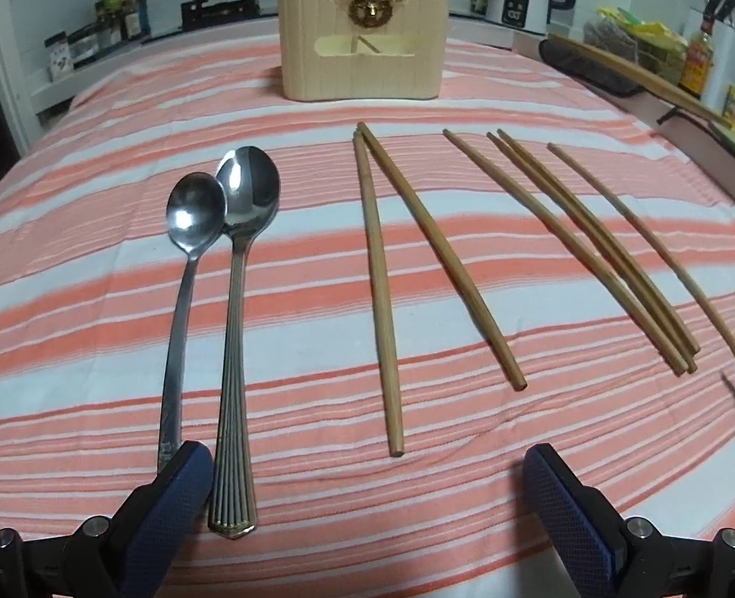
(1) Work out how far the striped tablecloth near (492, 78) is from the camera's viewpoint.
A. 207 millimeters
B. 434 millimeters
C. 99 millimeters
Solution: B
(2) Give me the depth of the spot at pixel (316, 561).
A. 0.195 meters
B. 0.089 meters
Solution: B
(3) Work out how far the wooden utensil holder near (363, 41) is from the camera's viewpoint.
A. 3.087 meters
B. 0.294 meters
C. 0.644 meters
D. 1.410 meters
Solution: B
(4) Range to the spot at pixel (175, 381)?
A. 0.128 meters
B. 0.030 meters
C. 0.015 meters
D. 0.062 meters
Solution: A
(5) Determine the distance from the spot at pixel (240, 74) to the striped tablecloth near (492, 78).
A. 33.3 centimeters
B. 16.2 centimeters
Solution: A
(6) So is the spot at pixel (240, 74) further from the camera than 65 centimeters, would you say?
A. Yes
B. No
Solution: B
